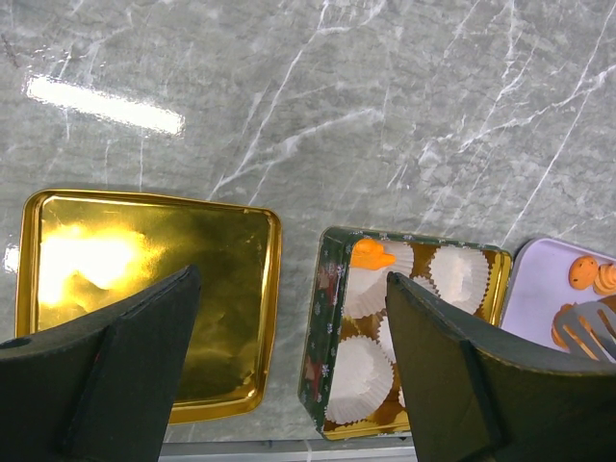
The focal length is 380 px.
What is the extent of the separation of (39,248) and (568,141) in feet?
1.702

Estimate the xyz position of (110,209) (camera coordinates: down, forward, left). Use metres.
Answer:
(-0.017, 0.266, 0.139)

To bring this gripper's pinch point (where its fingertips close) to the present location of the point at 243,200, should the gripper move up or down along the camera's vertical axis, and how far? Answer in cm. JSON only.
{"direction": "up", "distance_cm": 4.4}

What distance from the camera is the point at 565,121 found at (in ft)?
1.361

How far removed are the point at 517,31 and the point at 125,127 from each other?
1.245 ft

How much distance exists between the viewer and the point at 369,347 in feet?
1.081

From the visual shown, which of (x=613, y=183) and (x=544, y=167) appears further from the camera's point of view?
(x=613, y=183)

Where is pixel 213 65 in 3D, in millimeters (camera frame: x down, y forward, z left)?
(-125, 280, 70)

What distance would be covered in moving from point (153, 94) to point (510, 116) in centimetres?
34.3

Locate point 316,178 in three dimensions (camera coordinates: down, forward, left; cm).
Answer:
(-4.7, 32.1, -0.8)

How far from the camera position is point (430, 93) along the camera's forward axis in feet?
1.145

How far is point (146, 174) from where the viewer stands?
27.5 centimetres

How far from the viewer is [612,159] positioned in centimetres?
45.2

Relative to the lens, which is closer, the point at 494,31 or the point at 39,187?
the point at 39,187

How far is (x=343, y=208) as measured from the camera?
33.4cm

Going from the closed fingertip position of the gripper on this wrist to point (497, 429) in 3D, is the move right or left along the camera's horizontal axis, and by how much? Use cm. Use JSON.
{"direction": "right", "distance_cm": 3.9}

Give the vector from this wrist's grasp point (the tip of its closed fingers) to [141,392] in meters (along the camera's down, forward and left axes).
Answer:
(0.024, -0.051, 0.038)

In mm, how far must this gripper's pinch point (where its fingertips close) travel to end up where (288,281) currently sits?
178

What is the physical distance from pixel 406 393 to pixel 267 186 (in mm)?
219

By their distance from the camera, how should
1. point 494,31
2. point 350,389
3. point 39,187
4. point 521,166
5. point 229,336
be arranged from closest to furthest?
point 39,187 → point 229,336 → point 350,389 → point 494,31 → point 521,166

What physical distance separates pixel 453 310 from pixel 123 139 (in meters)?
0.252

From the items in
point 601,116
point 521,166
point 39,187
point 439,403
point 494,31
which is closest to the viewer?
point 439,403

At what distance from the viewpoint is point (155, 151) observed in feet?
0.900

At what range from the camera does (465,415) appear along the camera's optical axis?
7.5 cm

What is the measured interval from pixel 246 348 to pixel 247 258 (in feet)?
0.258

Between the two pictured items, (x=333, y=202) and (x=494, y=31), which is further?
(x=494, y=31)

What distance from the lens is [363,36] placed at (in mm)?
318
